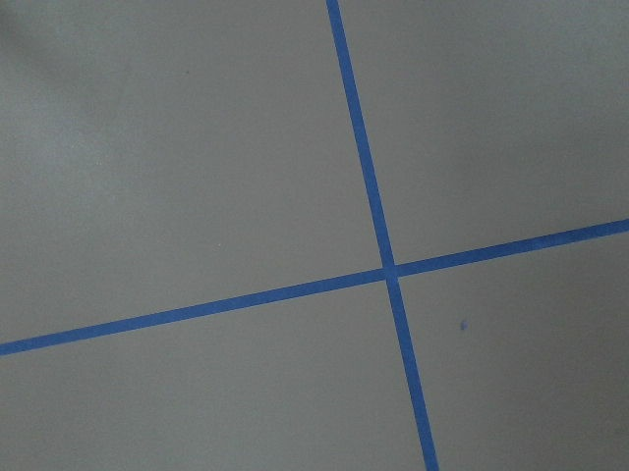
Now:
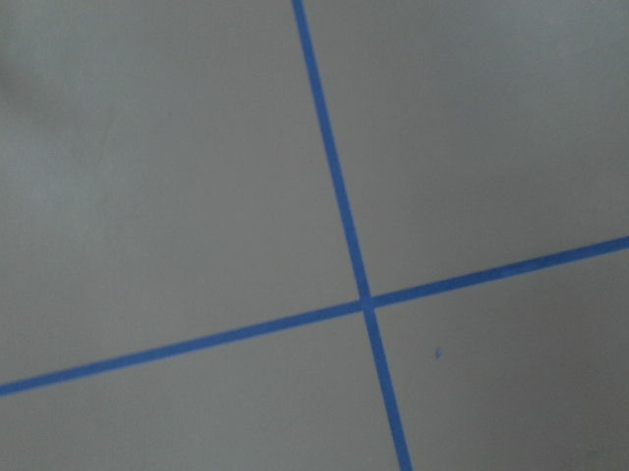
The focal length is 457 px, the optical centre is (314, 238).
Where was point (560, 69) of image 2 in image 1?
out of view
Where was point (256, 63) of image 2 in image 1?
out of view
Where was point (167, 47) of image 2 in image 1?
out of view
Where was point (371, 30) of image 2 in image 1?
out of view
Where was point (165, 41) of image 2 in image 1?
out of view
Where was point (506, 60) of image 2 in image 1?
out of view
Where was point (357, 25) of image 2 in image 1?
out of view
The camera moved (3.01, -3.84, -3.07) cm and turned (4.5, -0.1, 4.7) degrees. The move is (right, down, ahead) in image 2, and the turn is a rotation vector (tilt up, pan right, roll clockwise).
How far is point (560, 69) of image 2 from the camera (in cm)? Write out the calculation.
Same point in image 1: out of view, so can't triangulate
Estimated depth ≈ 39.3 cm
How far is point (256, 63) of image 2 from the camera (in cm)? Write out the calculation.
Same point in image 1: out of view, so can't triangulate
Estimated depth ≈ 41.9 cm
